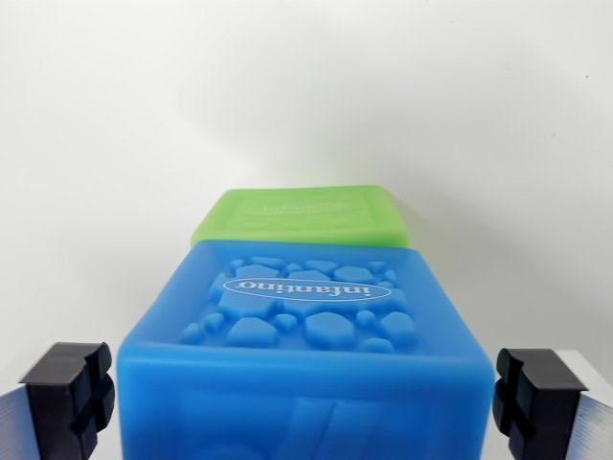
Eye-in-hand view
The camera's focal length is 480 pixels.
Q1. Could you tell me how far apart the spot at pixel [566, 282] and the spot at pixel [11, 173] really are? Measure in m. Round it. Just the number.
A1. 0.20

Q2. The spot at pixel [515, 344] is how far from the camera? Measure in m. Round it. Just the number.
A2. 0.19

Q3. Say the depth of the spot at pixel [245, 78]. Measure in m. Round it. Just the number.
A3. 0.16

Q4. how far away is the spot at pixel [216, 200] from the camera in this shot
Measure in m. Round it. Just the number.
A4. 0.17

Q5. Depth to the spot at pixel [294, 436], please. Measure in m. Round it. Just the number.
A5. 0.07

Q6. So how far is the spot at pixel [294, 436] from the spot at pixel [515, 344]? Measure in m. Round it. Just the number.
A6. 0.14

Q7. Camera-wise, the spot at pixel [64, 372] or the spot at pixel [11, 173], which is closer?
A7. spot at pixel [64, 372]

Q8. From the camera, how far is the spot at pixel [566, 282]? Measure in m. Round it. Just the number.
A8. 0.18

